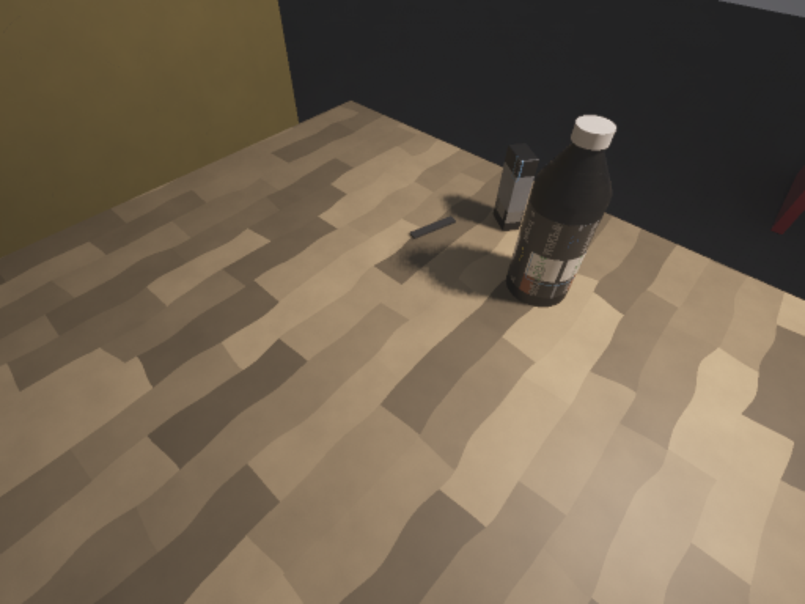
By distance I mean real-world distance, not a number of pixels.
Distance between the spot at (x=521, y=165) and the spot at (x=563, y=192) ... 12 centimeters
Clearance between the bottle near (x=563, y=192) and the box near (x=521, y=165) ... 6 centimeters
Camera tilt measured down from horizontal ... 49 degrees
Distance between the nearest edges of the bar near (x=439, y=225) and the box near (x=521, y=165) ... 5 centimeters
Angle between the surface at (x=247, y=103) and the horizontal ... 90 degrees
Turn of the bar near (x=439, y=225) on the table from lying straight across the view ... 32 degrees
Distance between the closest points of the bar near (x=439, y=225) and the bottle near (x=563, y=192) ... 10 centimeters
